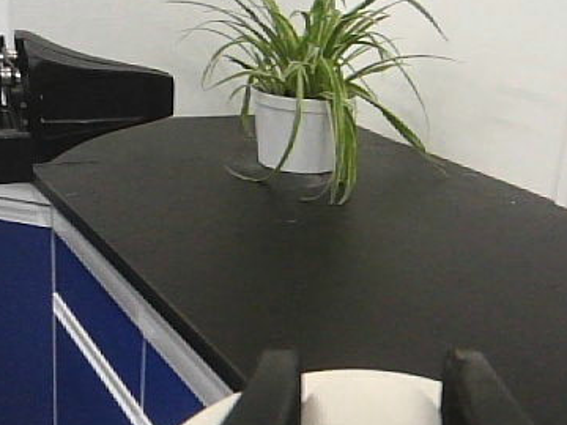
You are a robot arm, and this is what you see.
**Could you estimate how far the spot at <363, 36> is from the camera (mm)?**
1243 millimeters.

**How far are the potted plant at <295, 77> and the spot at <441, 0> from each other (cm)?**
40.1 centimeters.

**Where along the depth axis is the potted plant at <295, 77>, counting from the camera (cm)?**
126.9 centimeters.

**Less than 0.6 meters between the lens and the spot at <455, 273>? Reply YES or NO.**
NO.

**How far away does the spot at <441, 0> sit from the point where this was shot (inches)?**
58.2 inches.

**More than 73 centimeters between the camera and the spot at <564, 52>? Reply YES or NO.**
YES.

